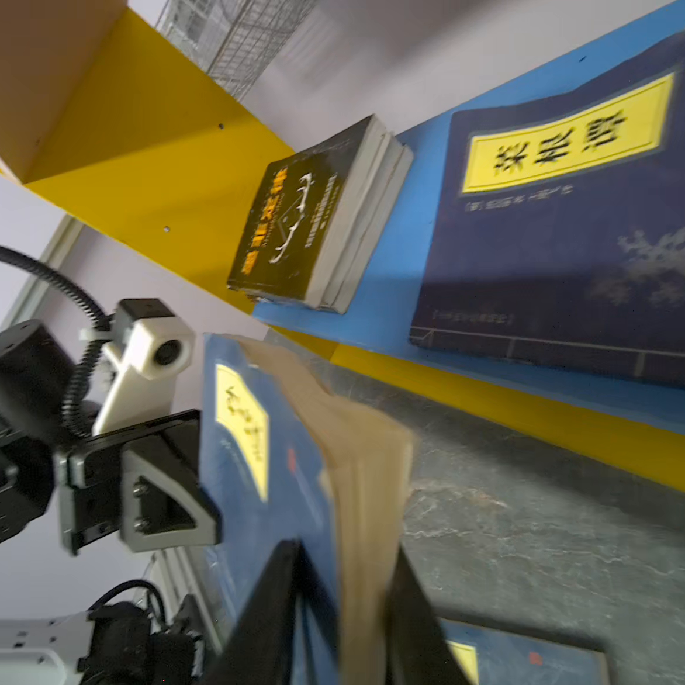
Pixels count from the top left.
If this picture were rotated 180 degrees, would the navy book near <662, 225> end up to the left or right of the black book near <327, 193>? Left
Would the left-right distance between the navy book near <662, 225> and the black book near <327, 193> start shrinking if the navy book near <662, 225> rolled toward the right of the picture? No
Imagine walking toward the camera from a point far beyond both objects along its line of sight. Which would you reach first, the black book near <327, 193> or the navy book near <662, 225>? The black book
